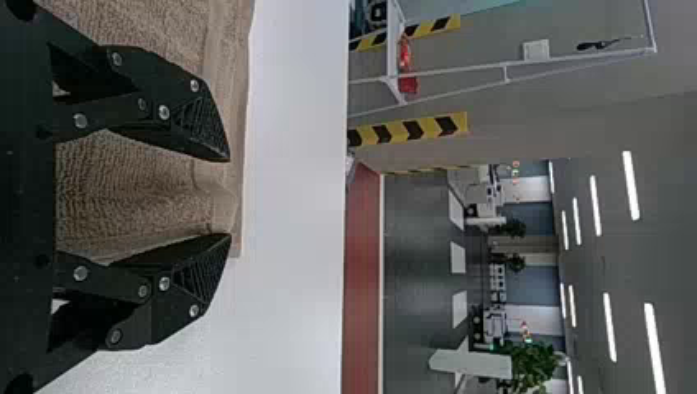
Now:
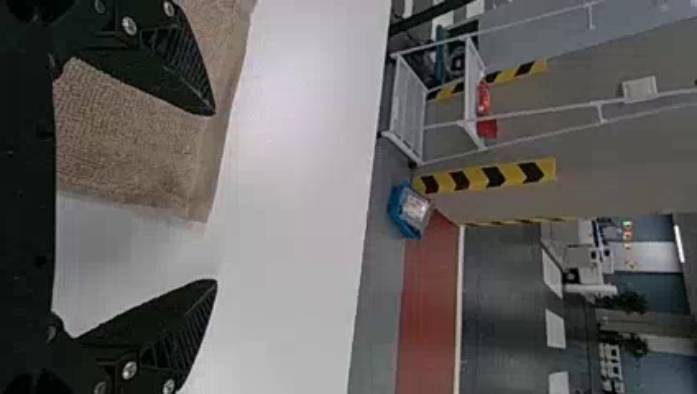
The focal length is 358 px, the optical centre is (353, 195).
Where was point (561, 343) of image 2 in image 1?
[462, 269]
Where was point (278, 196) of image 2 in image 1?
[281, 211]
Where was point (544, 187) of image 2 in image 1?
[458, 139]
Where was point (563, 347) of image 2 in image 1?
[463, 271]
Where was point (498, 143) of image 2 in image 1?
[417, 99]
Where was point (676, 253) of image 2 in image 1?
[549, 185]
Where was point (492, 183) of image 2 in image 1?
[411, 136]
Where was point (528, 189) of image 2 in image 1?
[443, 141]
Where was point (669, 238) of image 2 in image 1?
[545, 173]
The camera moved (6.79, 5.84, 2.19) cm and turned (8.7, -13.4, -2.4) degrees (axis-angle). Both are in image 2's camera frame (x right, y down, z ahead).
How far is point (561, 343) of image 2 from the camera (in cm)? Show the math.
In image 1: (462, 269)
Lens distortion: small
Without the rotation = (462, 269) rotated by (-8.7, 13.4, 2.4) degrees = (566, 347)
Shift in x = 566 - 561 = 5 px, too small to triangulate
Depth by eye ~ 645.1 cm
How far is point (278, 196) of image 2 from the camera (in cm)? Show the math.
In image 1: (281, 211)
Lens distortion: small
Without the rotation = (281, 211) rotated by (-8.7, 13.4, 2.4) degrees = (364, 264)
Shift in x = 364 - 278 = 86 px
Pixels from centre = 364 - 353 = 11 px
Depth = (focal length * move right - pixels from centre * move ahead) / shift = (358 * 6.79 - 11 * 2.19) / 86 = (2430.82 - 24.09) / 86 = 2406.73 / 86 = 28.0 cm
